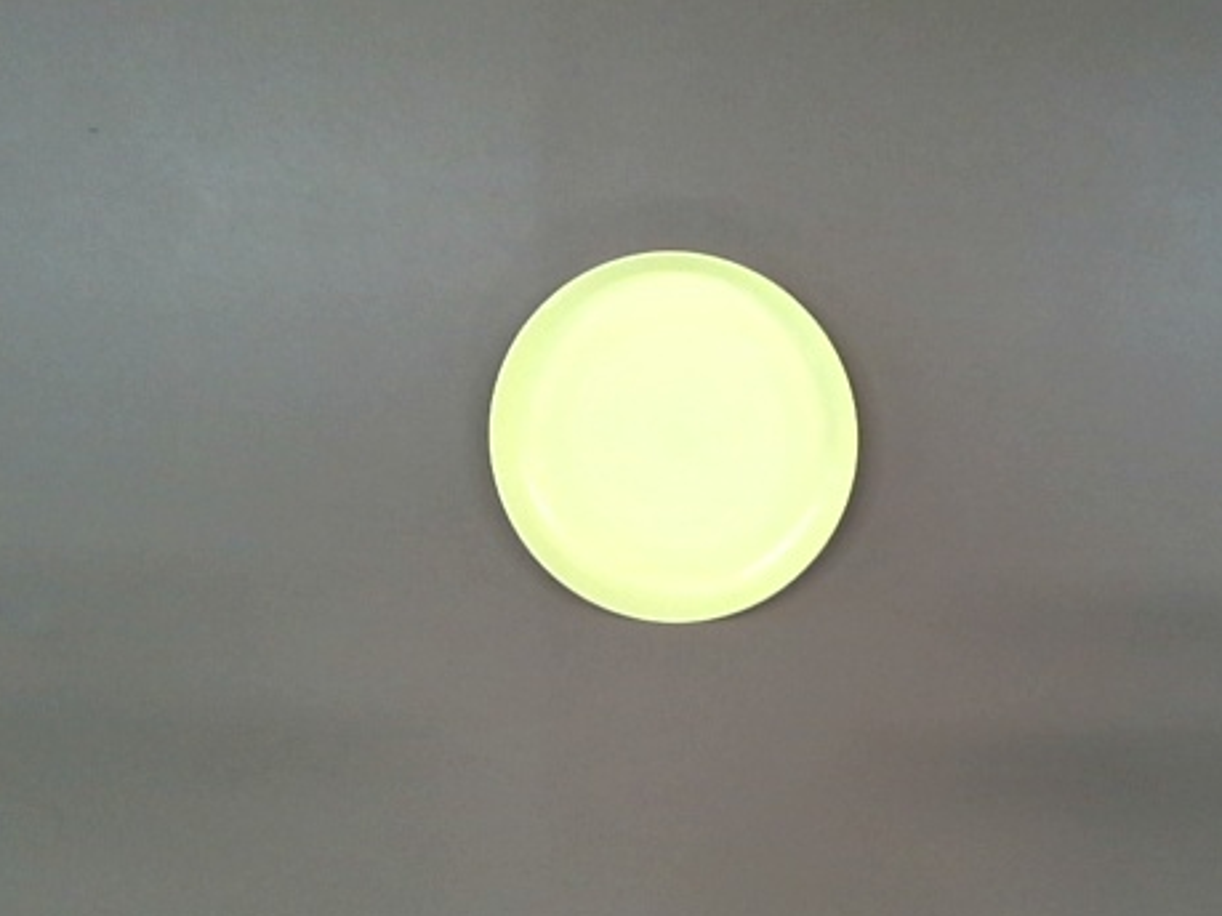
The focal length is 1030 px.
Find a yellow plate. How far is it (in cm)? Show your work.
Location: (674, 438)
Opposite edges: (673, 254), (673, 621)
Apparent size = 621 - 254 = 367 px
Real size ≈ 18.5 cm
Distance from the camera = focal length * real size / apparent size = 1030 * 18.5 / 367 = 51.9 cm
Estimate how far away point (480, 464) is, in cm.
53.4
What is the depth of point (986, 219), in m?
0.503
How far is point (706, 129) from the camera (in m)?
0.496
